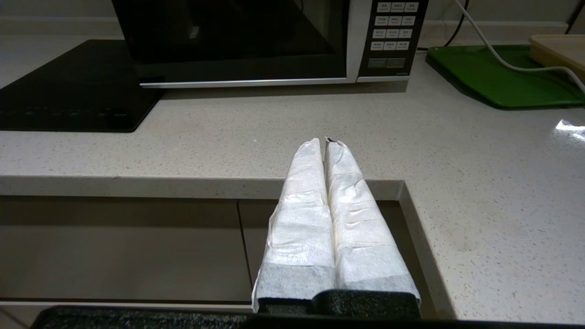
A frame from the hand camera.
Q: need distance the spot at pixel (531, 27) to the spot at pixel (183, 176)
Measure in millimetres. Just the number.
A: 1007
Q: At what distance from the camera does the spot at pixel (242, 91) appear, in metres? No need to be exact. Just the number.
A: 0.57
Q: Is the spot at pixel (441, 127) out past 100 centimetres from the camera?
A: no
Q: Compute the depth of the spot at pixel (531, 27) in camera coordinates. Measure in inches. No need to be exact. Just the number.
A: 32
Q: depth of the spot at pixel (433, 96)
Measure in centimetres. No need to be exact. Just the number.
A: 57
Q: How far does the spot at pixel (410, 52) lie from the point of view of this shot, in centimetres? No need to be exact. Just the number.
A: 51
